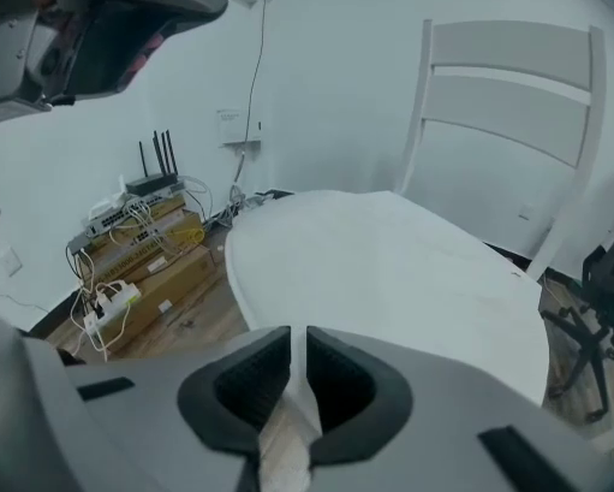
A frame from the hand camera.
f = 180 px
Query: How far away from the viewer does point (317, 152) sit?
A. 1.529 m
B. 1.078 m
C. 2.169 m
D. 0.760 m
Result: B. 1.078 m
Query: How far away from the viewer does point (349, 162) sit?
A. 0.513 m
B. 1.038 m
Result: B. 1.038 m
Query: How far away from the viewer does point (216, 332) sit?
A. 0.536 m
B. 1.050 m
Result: A. 0.536 m
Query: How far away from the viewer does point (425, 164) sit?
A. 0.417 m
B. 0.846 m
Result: B. 0.846 m
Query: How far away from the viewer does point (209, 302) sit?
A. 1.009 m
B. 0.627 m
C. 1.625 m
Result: B. 0.627 m
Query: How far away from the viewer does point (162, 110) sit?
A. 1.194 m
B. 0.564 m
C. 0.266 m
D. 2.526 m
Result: B. 0.564 m
